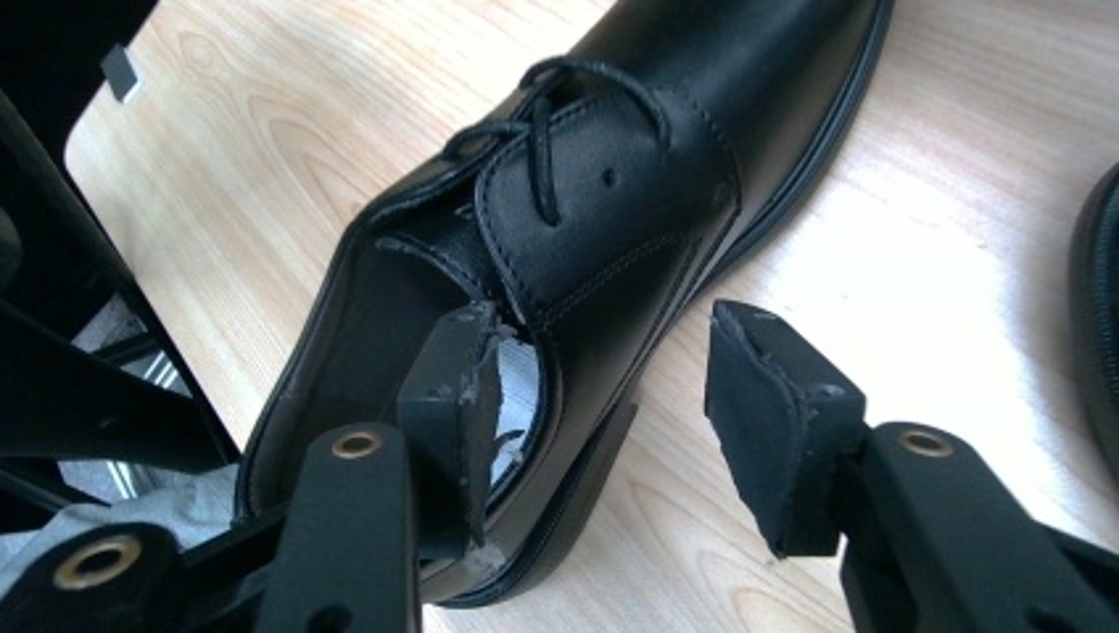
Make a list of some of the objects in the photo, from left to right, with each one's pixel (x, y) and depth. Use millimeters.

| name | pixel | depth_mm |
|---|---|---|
| black leather shoe | [626, 170] | 136 |
| black leather shoe | [1093, 251] | 140 |

